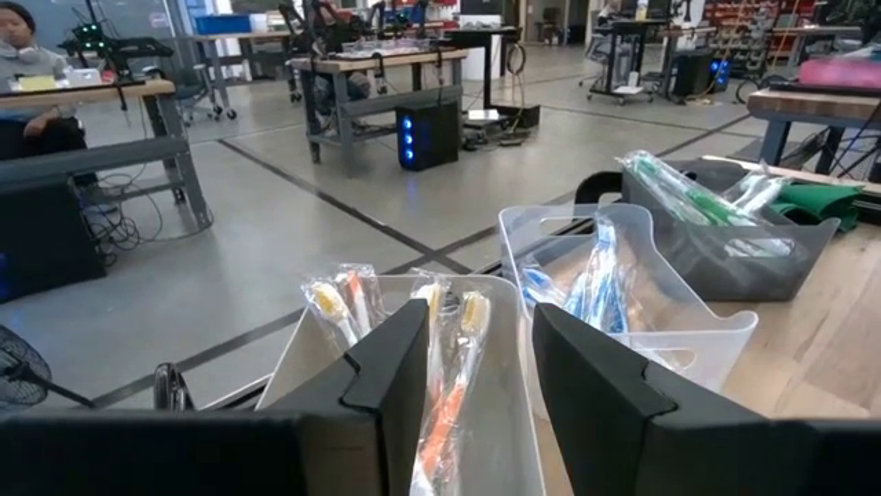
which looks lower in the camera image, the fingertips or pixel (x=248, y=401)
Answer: In the camera image, pixel (x=248, y=401) appears lower than the fingertips.
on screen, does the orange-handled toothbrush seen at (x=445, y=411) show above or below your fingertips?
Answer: The orange-handled toothbrush seen at (x=445, y=411) appears below the fingertips in the photo.
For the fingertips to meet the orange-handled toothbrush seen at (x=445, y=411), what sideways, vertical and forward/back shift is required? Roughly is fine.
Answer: About 1 cm to the left, 11 cm down and 11 cm forward.
